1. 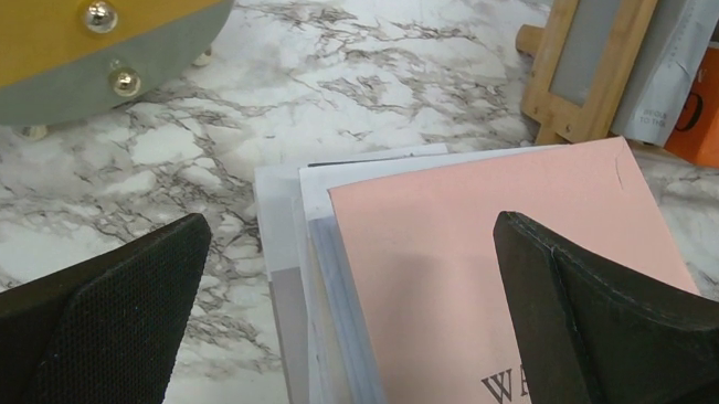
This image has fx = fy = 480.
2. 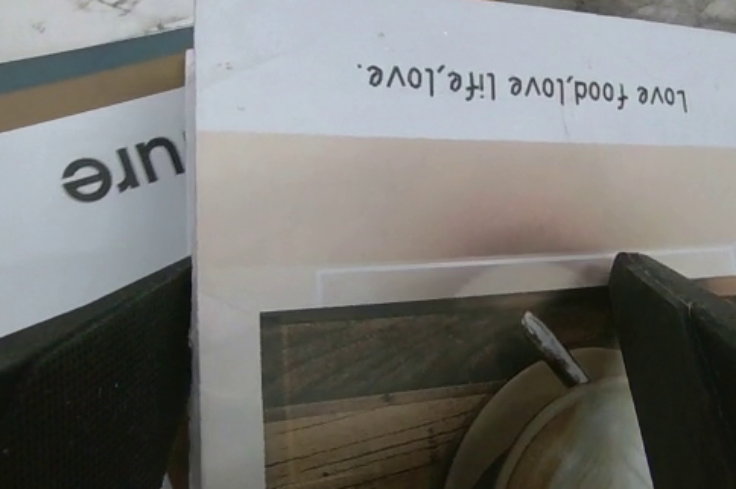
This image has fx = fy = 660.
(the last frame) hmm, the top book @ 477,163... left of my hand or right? right
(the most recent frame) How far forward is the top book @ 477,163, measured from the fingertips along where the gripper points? 1.5 cm
